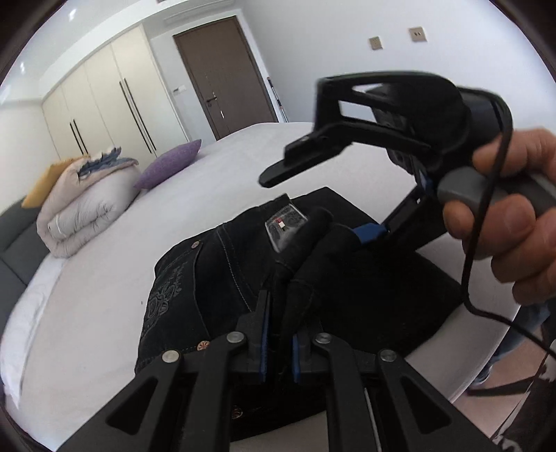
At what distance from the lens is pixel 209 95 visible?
7.851 ft

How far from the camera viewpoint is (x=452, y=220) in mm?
76

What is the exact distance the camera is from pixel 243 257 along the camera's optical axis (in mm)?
226

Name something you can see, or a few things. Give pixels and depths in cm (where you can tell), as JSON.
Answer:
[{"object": "orange cushion", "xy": [38, 184]}, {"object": "rolled grey duvet", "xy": [87, 205]}, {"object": "purple pillow", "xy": [170, 163], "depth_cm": 95.3}, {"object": "brown door", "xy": [222, 70], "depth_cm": 223.3}, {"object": "white bed", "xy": [243, 167], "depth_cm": 59.6}]

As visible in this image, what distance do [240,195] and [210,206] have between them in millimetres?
75

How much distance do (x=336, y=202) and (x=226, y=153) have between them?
29.78 inches

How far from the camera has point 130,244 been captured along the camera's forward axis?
19.80 inches

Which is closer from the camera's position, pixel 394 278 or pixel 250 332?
pixel 250 332

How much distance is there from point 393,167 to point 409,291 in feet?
0.978

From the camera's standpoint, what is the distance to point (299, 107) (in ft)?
7.679

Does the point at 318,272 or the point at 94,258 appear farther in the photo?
the point at 94,258

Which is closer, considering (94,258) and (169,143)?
(94,258)

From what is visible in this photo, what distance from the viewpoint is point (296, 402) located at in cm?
12.4

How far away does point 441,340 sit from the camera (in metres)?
0.133

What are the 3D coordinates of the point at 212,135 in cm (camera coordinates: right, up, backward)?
(-96.4, 150.8, -271.6)

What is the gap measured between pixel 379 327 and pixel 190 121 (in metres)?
3.207

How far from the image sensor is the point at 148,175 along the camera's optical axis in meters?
0.934

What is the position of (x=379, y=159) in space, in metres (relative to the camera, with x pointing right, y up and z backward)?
(0.213, 0.175, -0.400)
